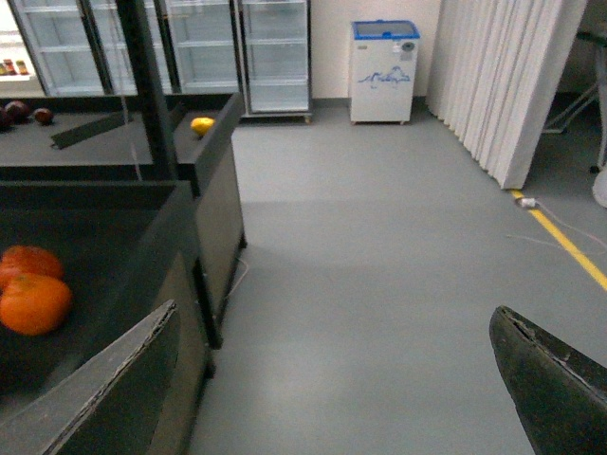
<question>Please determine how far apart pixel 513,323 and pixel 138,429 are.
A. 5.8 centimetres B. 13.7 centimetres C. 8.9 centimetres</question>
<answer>C</answer>
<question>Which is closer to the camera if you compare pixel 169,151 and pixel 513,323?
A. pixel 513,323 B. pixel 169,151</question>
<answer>A</answer>
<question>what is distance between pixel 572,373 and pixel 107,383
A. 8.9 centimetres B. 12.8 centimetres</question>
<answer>A</answer>
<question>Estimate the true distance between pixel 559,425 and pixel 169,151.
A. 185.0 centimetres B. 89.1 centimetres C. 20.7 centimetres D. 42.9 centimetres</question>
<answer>B</answer>
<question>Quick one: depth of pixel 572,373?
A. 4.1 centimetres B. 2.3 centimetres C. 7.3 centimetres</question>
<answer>C</answer>
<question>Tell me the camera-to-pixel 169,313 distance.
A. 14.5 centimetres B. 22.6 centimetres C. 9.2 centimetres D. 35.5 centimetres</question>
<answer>C</answer>
